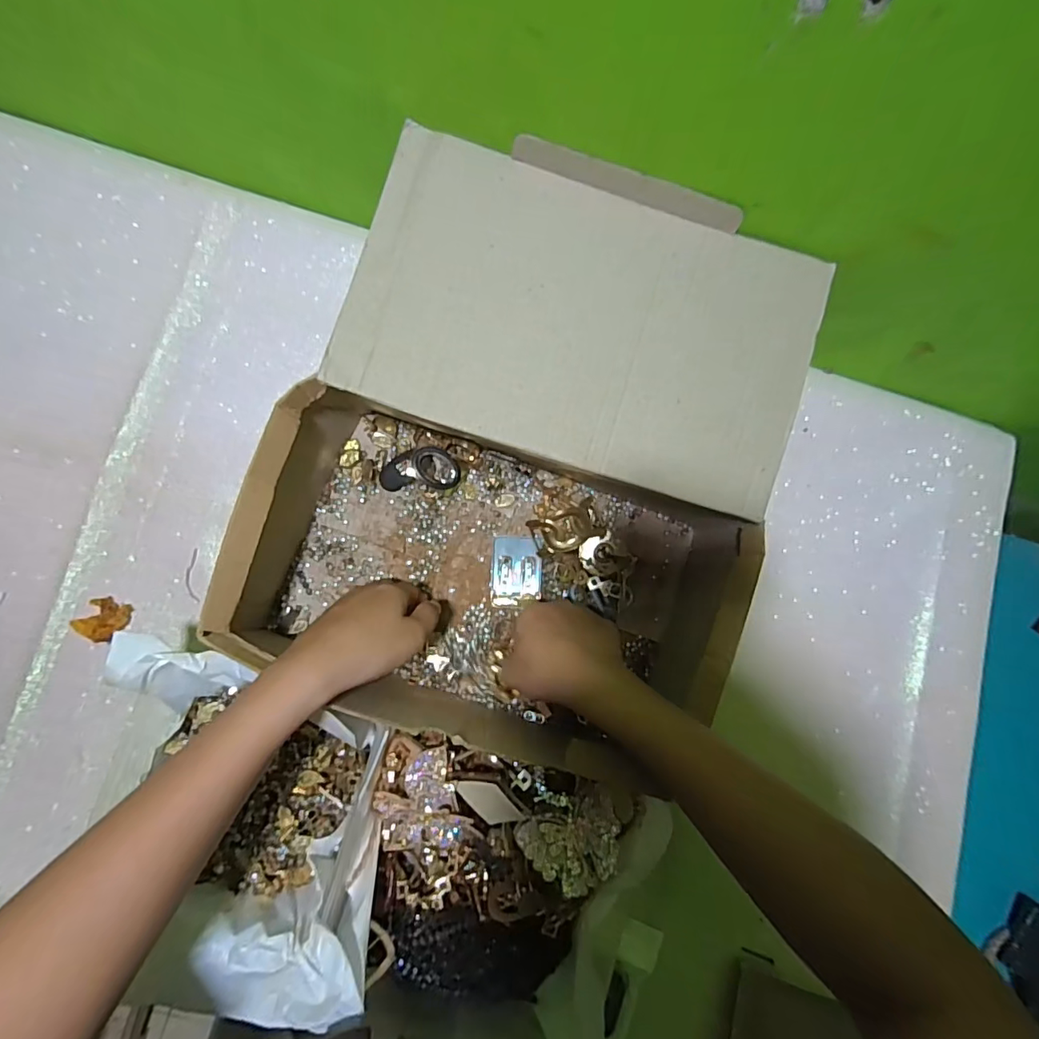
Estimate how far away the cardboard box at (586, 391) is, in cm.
39.4
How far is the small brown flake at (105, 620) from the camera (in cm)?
41.8
